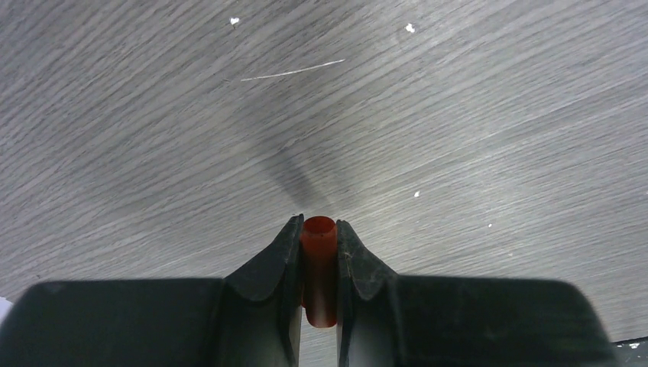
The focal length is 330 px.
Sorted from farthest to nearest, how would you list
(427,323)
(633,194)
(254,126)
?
(633,194), (254,126), (427,323)

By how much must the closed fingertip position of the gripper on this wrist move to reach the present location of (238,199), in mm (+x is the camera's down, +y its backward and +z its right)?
(-11, -5, -38)

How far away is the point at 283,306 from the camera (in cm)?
6.8

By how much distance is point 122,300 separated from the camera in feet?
0.110

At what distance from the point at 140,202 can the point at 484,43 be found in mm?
158

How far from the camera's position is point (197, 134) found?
0.430 ft

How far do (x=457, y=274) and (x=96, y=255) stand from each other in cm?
20.7

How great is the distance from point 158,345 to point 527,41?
0.127m

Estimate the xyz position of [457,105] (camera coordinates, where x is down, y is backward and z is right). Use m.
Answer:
(-0.030, -0.121, 0.049)

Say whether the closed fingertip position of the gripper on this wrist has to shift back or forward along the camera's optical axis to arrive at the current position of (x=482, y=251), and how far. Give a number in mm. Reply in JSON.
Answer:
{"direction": "forward", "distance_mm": 29}

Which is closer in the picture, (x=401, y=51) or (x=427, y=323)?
(x=427, y=323)

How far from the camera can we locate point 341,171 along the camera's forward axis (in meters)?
0.143

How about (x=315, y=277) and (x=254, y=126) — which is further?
(x=254, y=126)

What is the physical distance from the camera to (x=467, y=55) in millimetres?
109

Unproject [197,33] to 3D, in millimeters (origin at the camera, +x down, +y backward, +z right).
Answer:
(-49, -106, -41)

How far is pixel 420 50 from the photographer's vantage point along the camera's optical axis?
10.9cm

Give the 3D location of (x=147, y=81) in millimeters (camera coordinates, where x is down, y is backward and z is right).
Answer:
(-37, -117, -63)

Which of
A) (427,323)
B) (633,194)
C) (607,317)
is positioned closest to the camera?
(427,323)

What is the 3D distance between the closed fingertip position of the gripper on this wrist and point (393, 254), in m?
0.054

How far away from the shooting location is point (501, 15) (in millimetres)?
101

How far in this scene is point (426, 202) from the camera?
15.5cm

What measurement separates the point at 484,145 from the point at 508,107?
0.057 ft

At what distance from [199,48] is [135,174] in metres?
0.069

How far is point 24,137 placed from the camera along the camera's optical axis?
0.133 metres

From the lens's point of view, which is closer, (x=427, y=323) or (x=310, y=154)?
(x=427, y=323)

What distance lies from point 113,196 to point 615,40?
0.675 feet

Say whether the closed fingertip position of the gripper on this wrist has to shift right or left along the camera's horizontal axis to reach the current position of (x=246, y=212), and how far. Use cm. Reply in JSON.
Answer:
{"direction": "left", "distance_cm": 3.5}
